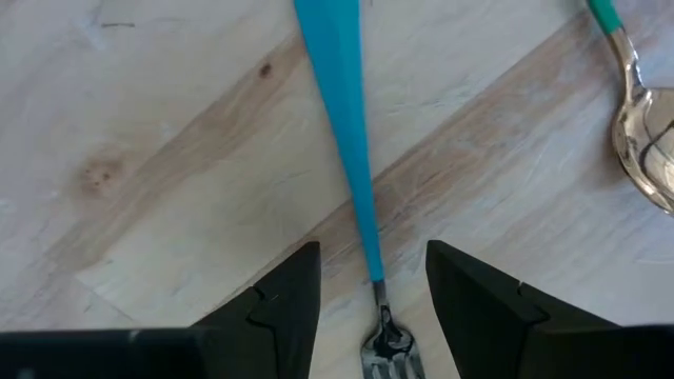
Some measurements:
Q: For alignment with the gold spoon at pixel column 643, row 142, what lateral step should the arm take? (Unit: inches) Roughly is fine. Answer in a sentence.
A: In the left-right direction, the gold spoon at pixel column 643, row 142 is displaced from the claw by 4 inches to the right.
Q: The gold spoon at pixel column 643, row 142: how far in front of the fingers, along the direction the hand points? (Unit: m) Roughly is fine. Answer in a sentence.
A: Measured along the approach axis, the fingertips are short of the gold spoon at pixel column 643, row 142 by 0.02 metres.
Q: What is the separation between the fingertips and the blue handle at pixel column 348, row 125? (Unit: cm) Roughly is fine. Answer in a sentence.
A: The blue handle at pixel column 348, row 125 sits 4 centimetres from the gripper's fingertips.
